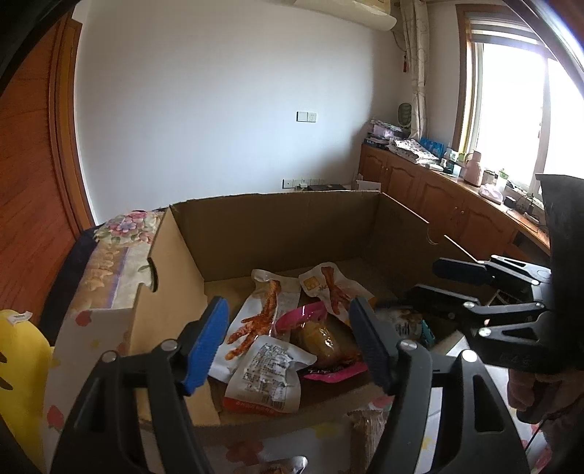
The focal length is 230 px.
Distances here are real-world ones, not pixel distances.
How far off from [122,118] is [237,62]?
96.8 cm

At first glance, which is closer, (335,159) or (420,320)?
(420,320)

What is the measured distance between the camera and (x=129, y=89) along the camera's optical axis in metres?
1.036

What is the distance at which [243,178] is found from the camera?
5.895 ft

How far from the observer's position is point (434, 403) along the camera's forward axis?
0.518ft

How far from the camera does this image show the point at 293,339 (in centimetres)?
22.1

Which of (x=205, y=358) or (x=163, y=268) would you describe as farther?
(x=163, y=268)

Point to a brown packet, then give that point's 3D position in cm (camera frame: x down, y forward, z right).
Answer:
[369, 427], at (16.8, 14.2, 7.2)

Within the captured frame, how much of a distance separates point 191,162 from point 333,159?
123.9cm

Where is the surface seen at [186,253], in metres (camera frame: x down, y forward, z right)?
(0.014, 0.259, -0.129)

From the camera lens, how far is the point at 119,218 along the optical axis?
0.850m

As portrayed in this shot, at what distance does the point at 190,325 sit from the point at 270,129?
1806 millimetres

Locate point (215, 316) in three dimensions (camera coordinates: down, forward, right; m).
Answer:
(0.035, 0.097, -0.035)

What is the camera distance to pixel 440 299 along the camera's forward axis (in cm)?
12.4

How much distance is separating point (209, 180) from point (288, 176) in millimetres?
680

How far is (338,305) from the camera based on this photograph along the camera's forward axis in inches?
10.67

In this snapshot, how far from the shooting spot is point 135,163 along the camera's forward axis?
1.392 meters

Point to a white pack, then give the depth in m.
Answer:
(266, 379), 0.171 m

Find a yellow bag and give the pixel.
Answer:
(18, 350)

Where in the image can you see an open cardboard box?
[277,226]

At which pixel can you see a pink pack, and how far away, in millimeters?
(321, 343), 206 millimeters

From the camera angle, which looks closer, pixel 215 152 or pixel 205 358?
pixel 205 358
